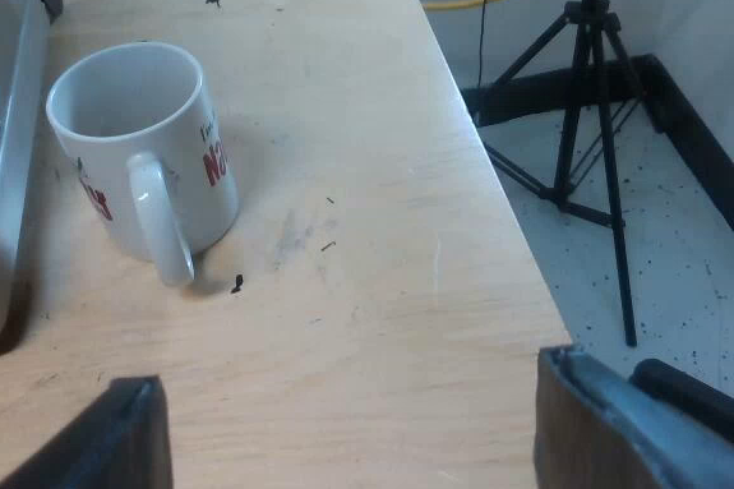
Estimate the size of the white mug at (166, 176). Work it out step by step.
Actual span: about 12.2 cm
Endpoints: (103, 50), (203, 250)
Span in pixels = sqrt((203 - 103)^2 + (250 - 50)^2) = 224 px
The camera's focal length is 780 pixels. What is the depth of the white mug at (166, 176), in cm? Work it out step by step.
Depth = focal length * actual span / span in pixels = 780 * 12.2 / 224 = 42.5 cm
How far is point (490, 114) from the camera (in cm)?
153.8
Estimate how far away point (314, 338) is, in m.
0.405
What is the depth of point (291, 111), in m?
0.529
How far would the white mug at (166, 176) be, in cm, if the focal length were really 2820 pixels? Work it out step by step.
Depth = focal length * actual span / span in pixels = 2820 * 12.2 / 224 = 153.6 cm
